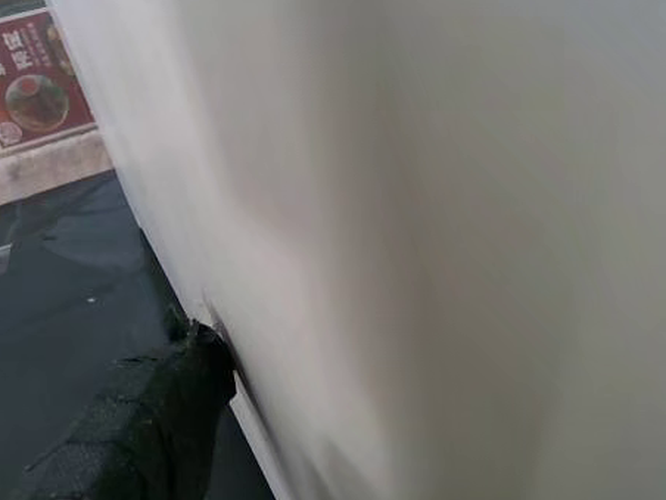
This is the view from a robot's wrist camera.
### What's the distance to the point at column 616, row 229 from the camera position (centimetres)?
4.7 cm.

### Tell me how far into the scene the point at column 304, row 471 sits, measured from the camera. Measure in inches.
3.4 in.

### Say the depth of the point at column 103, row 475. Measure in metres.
0.063 m.

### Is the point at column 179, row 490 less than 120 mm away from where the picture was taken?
Yes.

